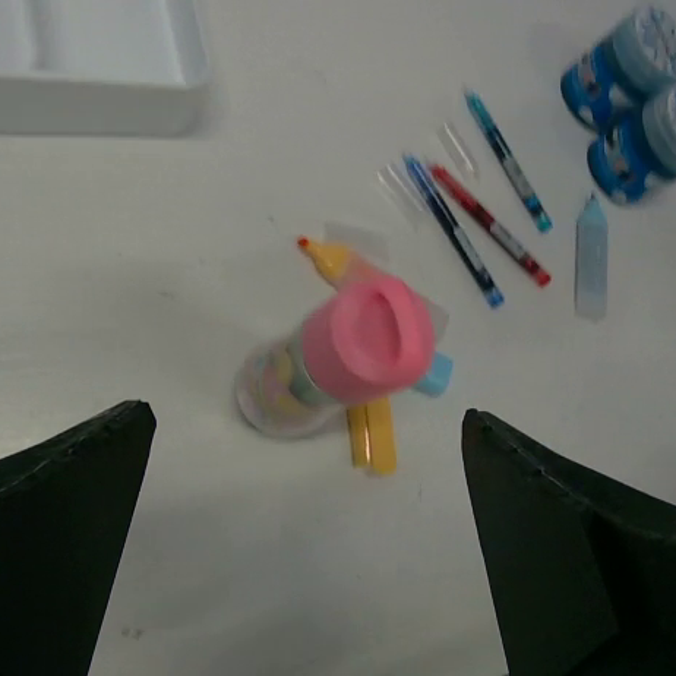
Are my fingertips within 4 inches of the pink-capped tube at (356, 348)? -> yes
